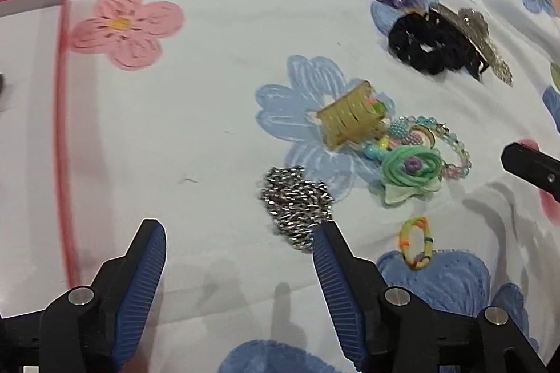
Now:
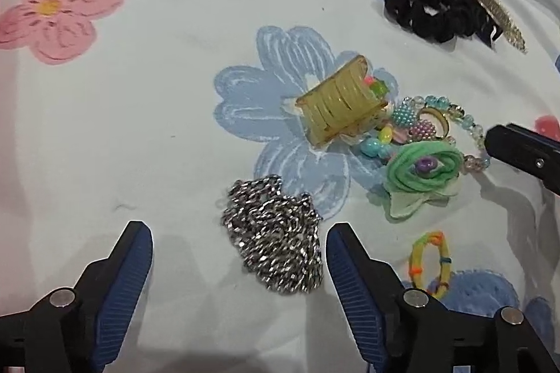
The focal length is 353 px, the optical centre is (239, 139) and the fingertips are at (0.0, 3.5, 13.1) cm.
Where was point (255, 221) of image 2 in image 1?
[285, 197]
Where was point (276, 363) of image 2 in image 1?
[300, 302]
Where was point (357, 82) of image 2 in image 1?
[363, 102]
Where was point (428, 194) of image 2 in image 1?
[415, 189]
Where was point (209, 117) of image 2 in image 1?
[252, 120]
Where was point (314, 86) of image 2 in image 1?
[330, 103]
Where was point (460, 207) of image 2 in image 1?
[441, 202]
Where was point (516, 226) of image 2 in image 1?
[489, 222]
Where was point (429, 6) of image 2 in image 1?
[425, 44]
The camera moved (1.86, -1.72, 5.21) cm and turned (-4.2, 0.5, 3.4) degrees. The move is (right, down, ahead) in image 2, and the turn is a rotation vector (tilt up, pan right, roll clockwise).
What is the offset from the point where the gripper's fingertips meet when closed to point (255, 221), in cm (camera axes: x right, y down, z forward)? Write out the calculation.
In image 1: (285, 197)
Lens distortion: small
Without the rotation = (285, 197) rotated by (4.2, -0.5, -3.4) degrees = (284, 168)
Shift in y = 168 - 221 = -53 px
Pixels from centre = 168 - 139 = 29 px
Depth = (focal length · move down - pixels from centre · move ahead) / shift = (353 · (-1.72) - 29 · 5.21) / (-53) = (-607.16 - 151.09) / (-53) = -758.25 / (-53) = 14.3 cm
Right of the camera = (x - centre x) · depth / focal length = (255 - 239) · 14.3 / 353 = 0.6 cm
Down from the camera = (y - centre y) · depth / focal length = (221 - 139) · 14.3 / 353 = 3.3 cm
From the fingertips = (right, down, depth) - fingertips = (0.6, 3.3, 14.3) - (0.0, 3.5, 13.1) = (0.6, -0.2, 1.2) cm
Is that point where the fingertips would close? maybe
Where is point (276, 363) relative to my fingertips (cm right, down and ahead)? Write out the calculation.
In image 1: (300, 302)
Lens distortion: too large to triangulate
Estimated depth ≈ 11.2 cm
Right of the camera ≈ 1.4 cm
Down from the camera ≈ 8.4 cm
From the fingertips = (right, down, depth) - fingertips = (1.4, 8.4, 11.2) - (0.0, 3.5, 13.1) = (1.4, 4.9, -1.9) cm
Is that point where the fingertips would close? no
